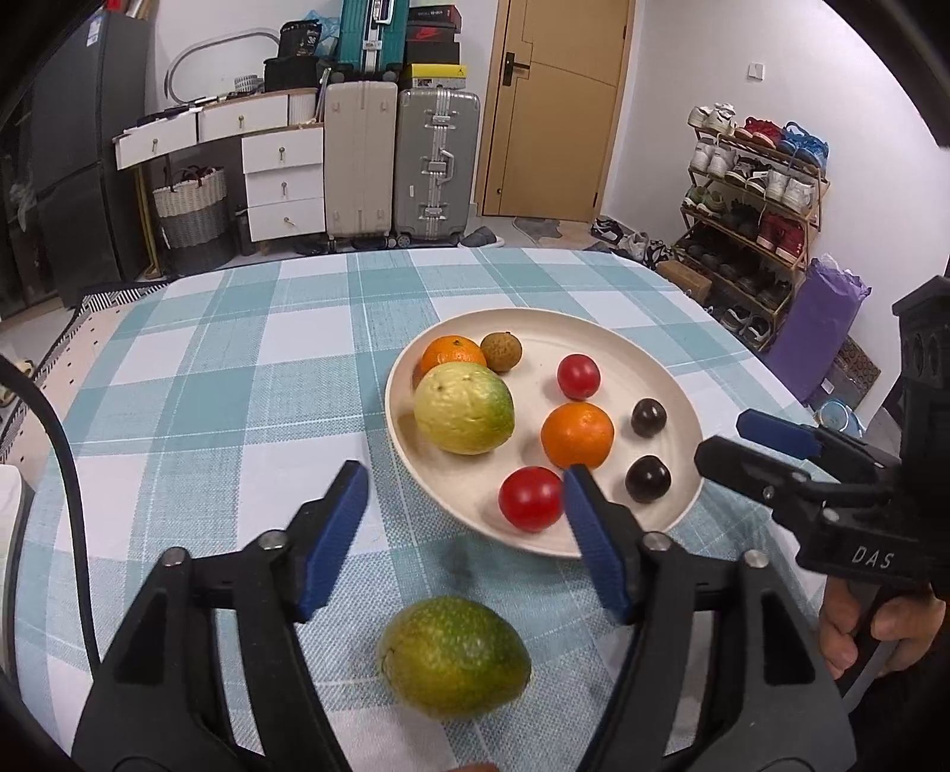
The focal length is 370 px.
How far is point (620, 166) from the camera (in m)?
2.269
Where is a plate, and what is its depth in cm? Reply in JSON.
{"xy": [463, 483], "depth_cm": 21.5}
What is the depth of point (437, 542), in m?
0.187
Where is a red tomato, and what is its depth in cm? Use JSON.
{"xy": [529, 497], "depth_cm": 17.9}
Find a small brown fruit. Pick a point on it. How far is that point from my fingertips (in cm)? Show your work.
Where the fingertips would meet: at (464, 467), depth ≈ 13.1 cm
Small brown fruit: at (499, 347), depth ≈ 27.9 cm
Ahead = object depth − fingertip depth = 27.9 − 13.1 = 14.8 cm
Right of the fingertips ≈ 2.7 cm
Down from the fingertips ≈ -5.4 cm
Distance = √(ahead² + right² + down²) = √(14.8² + 2.7² + (-5.4)²) = 16.0 cm
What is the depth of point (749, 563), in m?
0.056
